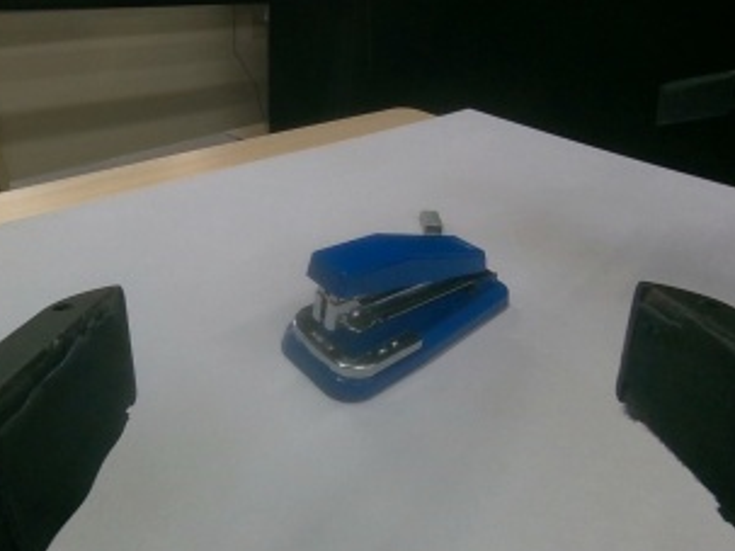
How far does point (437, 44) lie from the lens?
1129 millimetres

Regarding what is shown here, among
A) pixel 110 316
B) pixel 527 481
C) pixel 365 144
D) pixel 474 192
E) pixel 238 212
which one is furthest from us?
pixel 365 144

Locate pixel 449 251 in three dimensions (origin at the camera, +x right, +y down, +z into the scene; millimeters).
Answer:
(42, -13, 276)

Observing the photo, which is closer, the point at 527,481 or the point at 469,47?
the point at 527,481

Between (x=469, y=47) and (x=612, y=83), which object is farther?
(x=469, y=47)

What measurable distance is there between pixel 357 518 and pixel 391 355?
7.6cm

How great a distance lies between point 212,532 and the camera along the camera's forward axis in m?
0.180

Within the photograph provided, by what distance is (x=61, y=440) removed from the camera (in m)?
0.065

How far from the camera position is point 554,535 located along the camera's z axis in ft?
0.647

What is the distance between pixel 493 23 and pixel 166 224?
2.895 ft

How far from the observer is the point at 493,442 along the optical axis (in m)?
0.230

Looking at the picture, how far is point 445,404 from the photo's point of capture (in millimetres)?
246

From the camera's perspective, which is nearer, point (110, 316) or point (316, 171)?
point (110, 316)

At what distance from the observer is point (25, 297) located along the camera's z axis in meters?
0.273

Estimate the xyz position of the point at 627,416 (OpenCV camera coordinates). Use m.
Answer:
(0.119, 0.065, 0.254)

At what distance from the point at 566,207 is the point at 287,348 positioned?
29.7 cm

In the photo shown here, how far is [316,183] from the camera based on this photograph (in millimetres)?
442

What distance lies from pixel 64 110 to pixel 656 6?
1.359 m

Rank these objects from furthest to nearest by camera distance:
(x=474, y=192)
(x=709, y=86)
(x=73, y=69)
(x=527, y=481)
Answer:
(x=73, y=69) → (x=474, y=192) → (x=709, y=86) → (x=527, y=481)

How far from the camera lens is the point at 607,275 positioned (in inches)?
14.28

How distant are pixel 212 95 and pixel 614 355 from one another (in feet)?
5.557

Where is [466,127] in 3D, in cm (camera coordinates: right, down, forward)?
(11.3, -17.1, 61.8)

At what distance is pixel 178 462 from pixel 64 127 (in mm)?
1474
